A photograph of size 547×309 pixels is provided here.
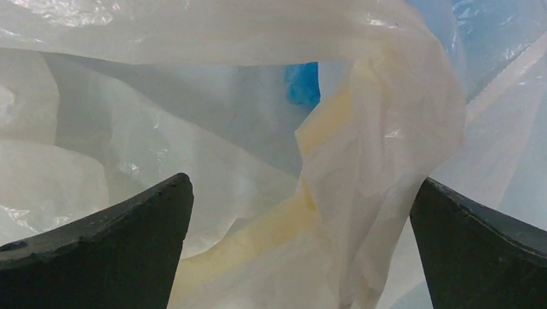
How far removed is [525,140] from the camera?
24.2 cm

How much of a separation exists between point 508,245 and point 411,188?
4.9 cm

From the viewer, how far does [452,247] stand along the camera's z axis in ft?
0.335

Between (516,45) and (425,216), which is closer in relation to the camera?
(425,216)

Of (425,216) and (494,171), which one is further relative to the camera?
(494,171)

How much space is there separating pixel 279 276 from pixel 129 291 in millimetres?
109

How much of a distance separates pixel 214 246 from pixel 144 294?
100 millimetres

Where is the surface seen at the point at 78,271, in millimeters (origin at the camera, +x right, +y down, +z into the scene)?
(-39, 24, 77)

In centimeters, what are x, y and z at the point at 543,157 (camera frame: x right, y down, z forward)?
(18.4, 0.3, 23.7)

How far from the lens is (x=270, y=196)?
22.3 cm

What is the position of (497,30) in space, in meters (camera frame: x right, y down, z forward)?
(0.180, -0.100, 0.278)

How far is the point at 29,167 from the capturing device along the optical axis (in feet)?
0.634

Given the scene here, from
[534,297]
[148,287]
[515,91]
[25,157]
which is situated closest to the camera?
[534,297]

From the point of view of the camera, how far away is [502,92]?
0.258m

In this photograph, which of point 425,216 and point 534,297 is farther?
point 425,216

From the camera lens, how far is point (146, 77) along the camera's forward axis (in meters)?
0.284

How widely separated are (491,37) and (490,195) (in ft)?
0.440

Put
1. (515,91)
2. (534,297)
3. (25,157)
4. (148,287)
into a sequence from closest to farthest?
(534,297) < (148,287) < (25,157) < (515,91)

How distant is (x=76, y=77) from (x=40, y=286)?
0.239 m

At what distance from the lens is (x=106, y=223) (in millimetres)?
96

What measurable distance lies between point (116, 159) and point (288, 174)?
104 mm

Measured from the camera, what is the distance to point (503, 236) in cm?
8.0

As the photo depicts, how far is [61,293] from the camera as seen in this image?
72 mm
